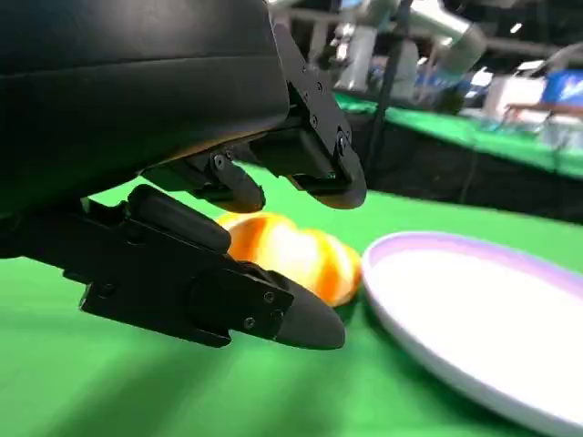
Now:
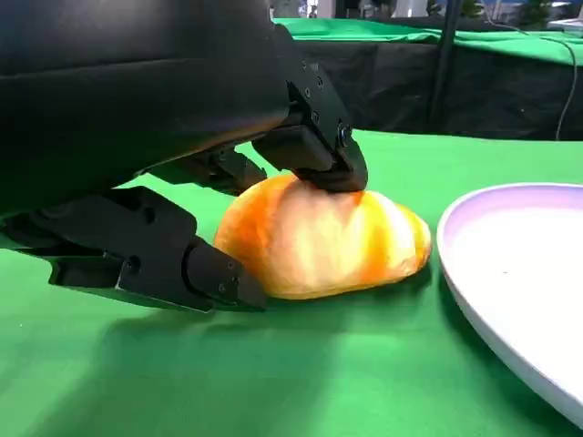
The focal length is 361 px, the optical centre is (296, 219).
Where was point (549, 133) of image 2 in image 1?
[456, 199]
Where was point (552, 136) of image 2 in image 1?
[456, 200]
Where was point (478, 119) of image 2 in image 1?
[402, 182]
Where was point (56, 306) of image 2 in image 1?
[59, 297]
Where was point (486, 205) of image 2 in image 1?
[398, 246]
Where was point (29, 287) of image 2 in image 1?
[29, 282]
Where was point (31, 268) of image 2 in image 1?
[27, 267]
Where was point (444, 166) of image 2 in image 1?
[371, 216]
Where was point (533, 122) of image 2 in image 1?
[444, 189]
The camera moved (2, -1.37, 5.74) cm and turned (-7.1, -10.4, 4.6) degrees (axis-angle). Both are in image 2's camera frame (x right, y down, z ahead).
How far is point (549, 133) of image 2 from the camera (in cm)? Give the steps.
Same point in image 1: (456, 199)
Lens distortion: small
Corrected for the turn = (456, 199) rotated by (7.1, 10.4, -4.6) degrees = (542, 132)
Shift in x = 542 - 549 = -7 px, too small to triangulate
Depth by eye ~ 68.9 cm
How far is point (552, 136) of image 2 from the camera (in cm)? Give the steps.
Same point in image 1: (456, 200)
Lens distortion: small
Corrected for the turn = (456, 200) rotated by (7.1, 10.4, -4.6) degrees = (542, 133)
Shift in x = 542 - 552 = -10 px
Pixels from centre = 542 - 296 = 246 px
Depth = (focal length * move right - pixels from centre * move ahead) / shift = (361 * 2 - 246 * 5.74) / (-10) = (722 - 1412.04) / (-10) = -690.04 / (-10) = 69.0 cm
